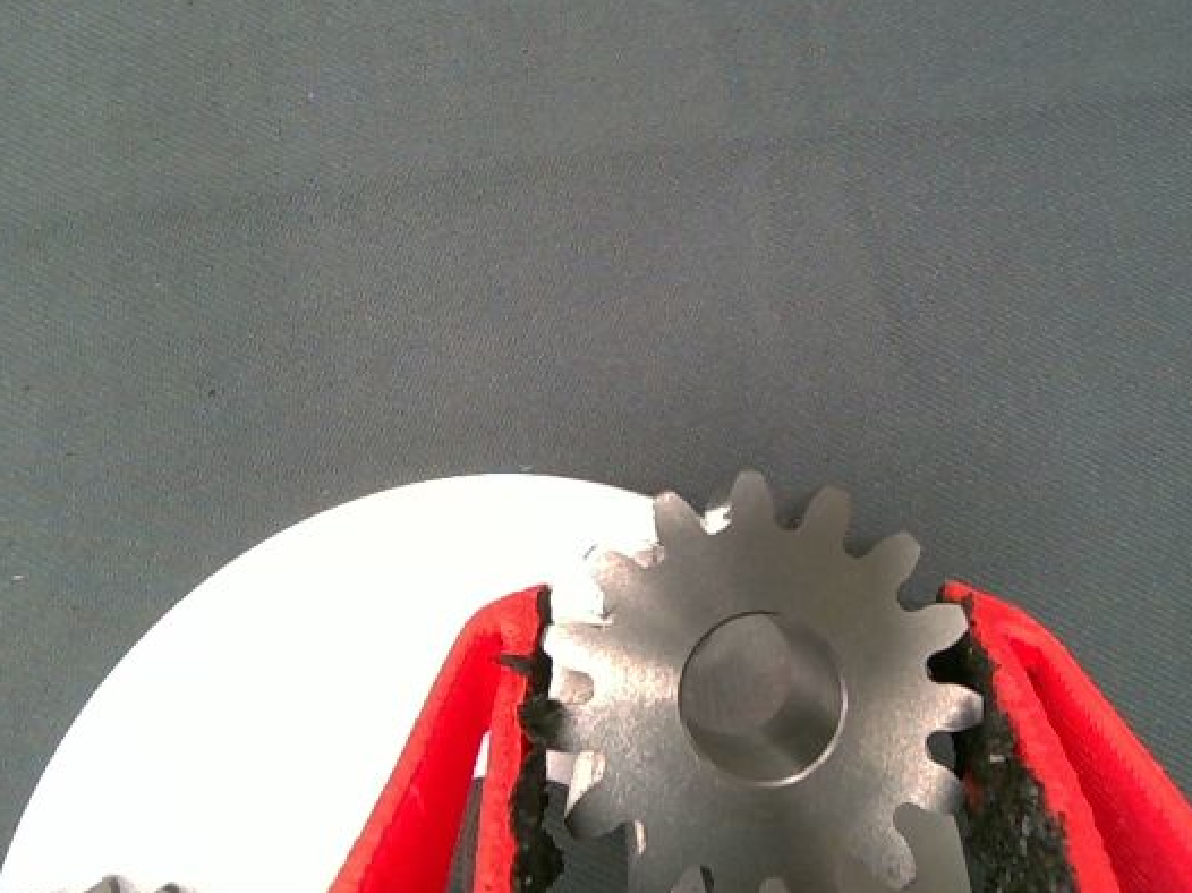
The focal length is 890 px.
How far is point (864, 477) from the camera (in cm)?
14.9
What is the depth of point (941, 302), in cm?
15.6
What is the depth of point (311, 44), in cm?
15.3
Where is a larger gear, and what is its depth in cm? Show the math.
Position in the image: (778, 776)
Opposite edges: (560, 732), (938, 683)
Apparent span = sqrt((938 - 560)^2 + (732 - 683)^2) = 381 px
True span ≈ 3.4 cm
Depth = focal length * true span / apparent span = 890 * 3.4 / 381 = 7.9 cm
